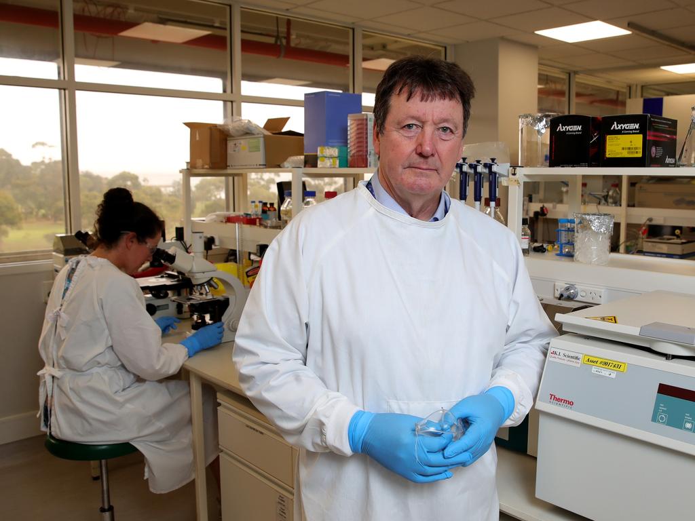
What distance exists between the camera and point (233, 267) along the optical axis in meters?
2.95

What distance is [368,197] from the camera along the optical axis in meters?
1.31

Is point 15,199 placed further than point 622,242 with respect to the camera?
No

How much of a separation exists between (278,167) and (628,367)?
1891mm

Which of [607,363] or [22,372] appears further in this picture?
[22,372]

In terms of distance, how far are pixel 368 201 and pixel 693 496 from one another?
0.83m

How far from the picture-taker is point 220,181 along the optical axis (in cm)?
464

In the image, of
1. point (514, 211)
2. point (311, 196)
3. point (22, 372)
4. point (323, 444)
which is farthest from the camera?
point (22, 372)

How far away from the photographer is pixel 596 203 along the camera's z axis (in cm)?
513

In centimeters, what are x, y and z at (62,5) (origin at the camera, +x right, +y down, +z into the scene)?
(-178, -159, 377)

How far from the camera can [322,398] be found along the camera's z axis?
46.4 inches

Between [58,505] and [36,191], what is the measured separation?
6.43 feet

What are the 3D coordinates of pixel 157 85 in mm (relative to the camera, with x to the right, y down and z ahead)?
(-1334, -1225, 4238)

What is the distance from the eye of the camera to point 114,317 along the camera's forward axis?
2205 millimetres

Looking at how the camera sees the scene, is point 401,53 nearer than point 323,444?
No

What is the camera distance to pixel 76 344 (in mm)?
2211

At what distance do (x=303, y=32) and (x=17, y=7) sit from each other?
7.40ft

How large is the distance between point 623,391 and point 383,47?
5.06m

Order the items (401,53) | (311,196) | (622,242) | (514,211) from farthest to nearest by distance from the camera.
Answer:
1. (401,53)
2. (622,242)
3. (311,196)
4. (514,211)

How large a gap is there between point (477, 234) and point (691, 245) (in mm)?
3203

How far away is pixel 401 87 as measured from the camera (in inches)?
49.7

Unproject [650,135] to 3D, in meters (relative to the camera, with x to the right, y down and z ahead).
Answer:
(0.78, -0.32, 1.57)

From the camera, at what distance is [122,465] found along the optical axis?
10.6 ft
